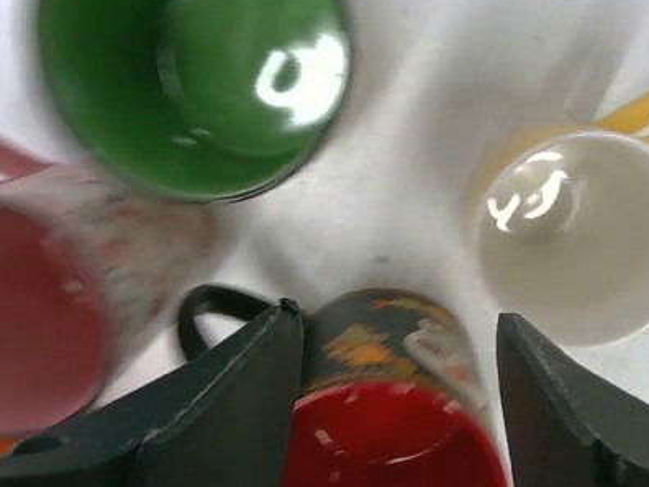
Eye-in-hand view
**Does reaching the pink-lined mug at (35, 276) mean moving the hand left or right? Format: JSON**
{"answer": "left"}

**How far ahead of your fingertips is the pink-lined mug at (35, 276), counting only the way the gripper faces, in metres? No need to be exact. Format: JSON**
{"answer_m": 0.05}

